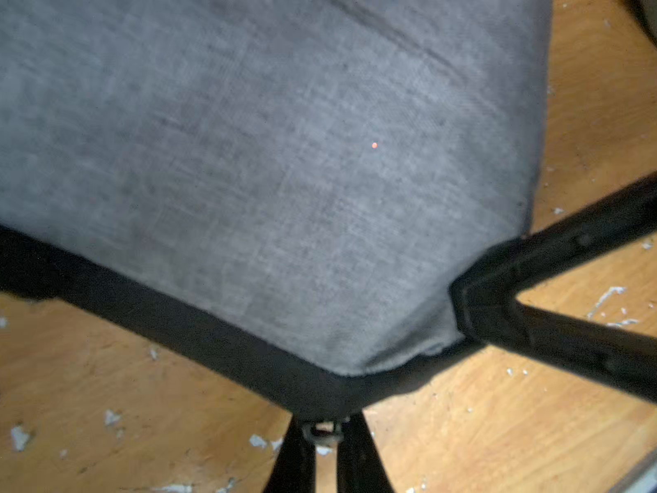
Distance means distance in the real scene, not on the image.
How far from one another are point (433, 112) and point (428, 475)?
0.463 feet

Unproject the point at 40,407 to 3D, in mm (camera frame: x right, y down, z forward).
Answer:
(-101, 53, 91)

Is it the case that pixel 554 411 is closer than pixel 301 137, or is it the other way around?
pixel 301 137

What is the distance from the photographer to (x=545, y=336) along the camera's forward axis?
7.1 centimetres

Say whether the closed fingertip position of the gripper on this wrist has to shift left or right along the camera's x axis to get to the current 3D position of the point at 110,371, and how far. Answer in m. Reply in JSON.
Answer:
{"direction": "left", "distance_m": 0.075}

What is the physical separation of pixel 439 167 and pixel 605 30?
19.5 centimetres

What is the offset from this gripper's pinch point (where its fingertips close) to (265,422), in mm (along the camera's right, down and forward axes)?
(-21, 16, 14)

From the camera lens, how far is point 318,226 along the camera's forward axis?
0.251ft

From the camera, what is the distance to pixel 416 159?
7.9 cm

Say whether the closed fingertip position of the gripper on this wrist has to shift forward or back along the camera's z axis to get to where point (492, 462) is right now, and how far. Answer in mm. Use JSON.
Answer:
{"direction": "forward", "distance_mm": 40}

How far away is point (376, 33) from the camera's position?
0.076 metres

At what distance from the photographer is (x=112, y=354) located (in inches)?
3.83

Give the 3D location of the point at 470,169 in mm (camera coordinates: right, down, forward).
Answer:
(42, -21, 84)

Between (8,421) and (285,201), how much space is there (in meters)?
0.120

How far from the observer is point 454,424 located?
0.434 feet

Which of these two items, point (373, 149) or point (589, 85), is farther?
point (589, 85)

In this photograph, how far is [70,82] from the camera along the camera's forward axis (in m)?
0.068

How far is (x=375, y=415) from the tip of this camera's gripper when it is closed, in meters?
0.041

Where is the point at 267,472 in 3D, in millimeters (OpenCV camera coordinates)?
(-24, 83, 108)

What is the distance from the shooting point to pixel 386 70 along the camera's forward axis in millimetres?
77

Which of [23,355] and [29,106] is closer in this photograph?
[29,106]

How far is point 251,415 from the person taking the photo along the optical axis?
0.108 m

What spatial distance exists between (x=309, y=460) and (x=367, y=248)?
0.200ft

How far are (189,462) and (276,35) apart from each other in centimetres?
13.9

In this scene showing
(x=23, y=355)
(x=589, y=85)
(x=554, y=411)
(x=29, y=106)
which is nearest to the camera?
(x=29, y=106)

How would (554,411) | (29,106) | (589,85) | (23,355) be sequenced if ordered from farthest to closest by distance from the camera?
1. (589,85)
2. (554,411)
3. (23,355)
4. (29,106)

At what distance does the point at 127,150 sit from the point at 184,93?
0.021 meters
